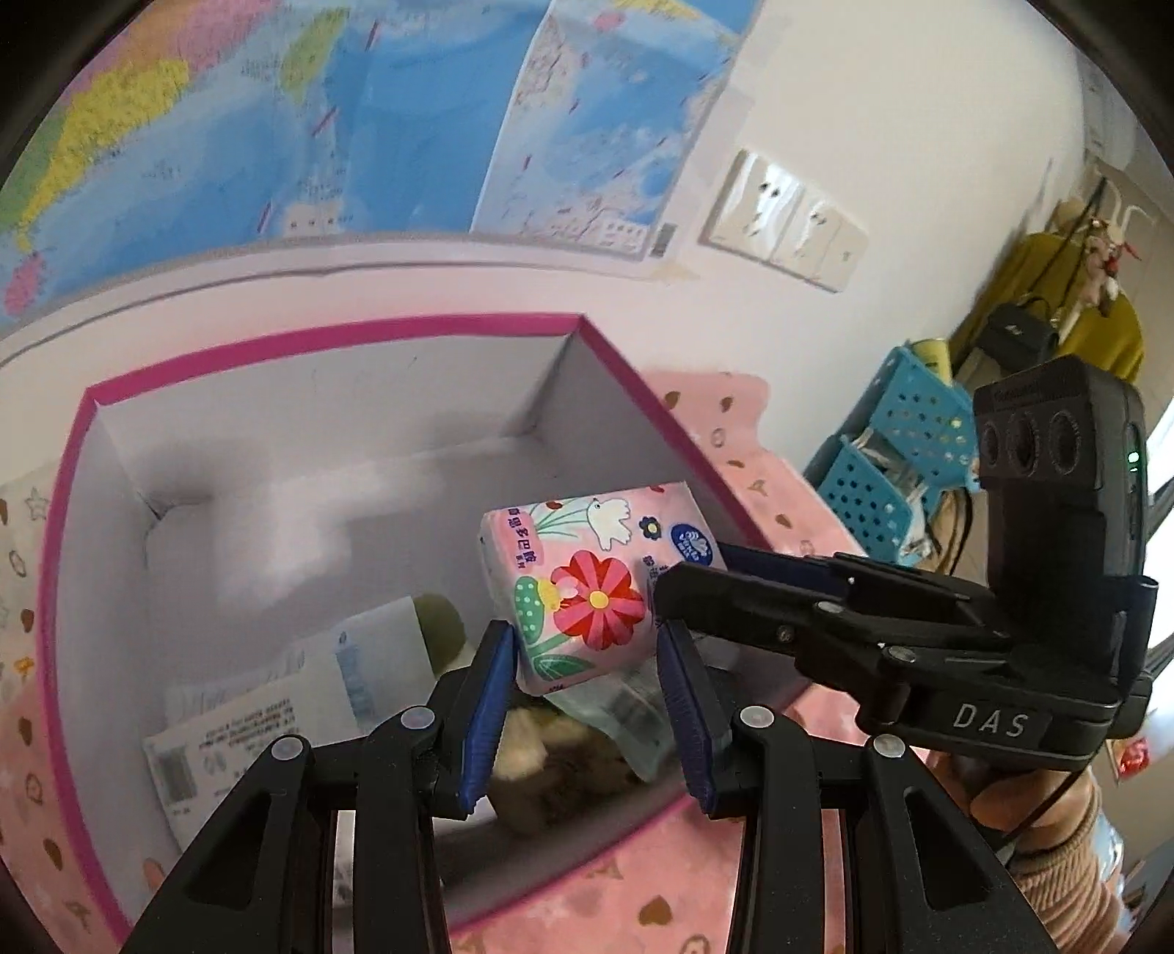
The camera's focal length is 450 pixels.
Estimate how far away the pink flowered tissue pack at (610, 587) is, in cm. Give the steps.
True size: about 5.3 cm
Edges: (582, 496), (634, 665)
Apparent size = sqrt((634 - 582)^2 + (665 - 496)^2) = 177 px
Distance from the camera = focal length * true size / apparent size = 450 * 5.3 / 177 = 13.5 cm
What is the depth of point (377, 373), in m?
0.217
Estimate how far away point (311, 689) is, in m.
0.113
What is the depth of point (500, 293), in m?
0.258
